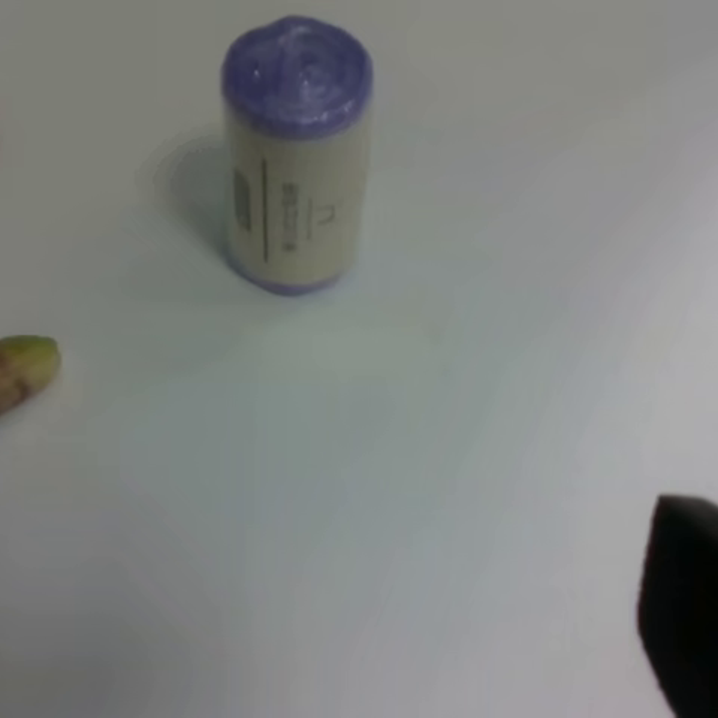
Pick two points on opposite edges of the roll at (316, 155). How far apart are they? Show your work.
Actual size ≈ 5.8 cm
Endpoints: (231, 155), (368, 155)
Size in pixels = 368 - 231 = 137 px
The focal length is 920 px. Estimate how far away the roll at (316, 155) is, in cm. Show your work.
Depth = focal length × actual size / size in pixels = 920 × 5.8 / 137 = 38.9 cm
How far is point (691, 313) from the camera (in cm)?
45.9
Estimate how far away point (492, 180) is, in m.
0.502
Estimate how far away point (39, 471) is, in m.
0.401
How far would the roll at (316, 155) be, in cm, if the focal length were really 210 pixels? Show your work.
Depth = focal length × actual size / size in pixels = 210 × 5.8 / 137 = 8.9 cm
